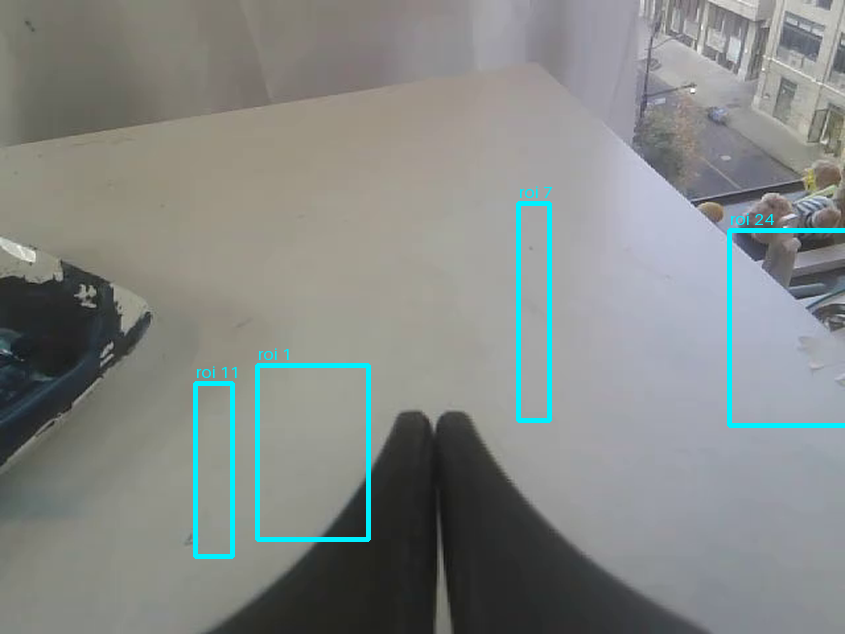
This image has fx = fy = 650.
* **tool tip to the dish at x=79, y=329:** 34.1 centimeters
